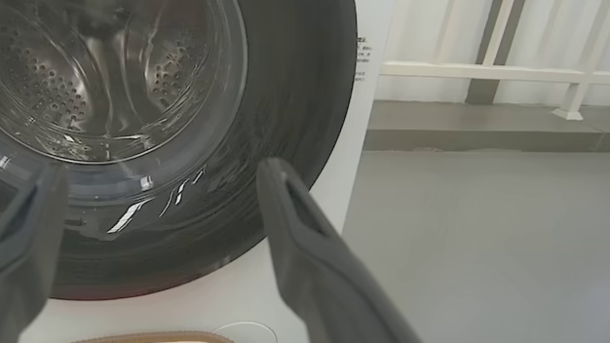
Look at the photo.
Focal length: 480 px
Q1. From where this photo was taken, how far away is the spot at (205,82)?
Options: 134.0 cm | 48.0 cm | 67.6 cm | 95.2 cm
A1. 48.0 cm

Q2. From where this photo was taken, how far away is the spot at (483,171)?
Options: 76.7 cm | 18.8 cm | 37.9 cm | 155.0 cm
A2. 155.0 cm

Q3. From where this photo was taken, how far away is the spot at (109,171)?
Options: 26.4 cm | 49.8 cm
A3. 49.8 cm

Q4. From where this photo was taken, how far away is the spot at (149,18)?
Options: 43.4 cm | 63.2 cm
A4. 43.4 cm

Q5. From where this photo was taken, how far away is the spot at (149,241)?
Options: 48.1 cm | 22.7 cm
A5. 48.1 cm

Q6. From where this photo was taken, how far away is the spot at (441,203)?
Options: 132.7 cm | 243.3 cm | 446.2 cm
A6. 132.7 cm

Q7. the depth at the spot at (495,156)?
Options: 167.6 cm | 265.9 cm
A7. 167.6 cm

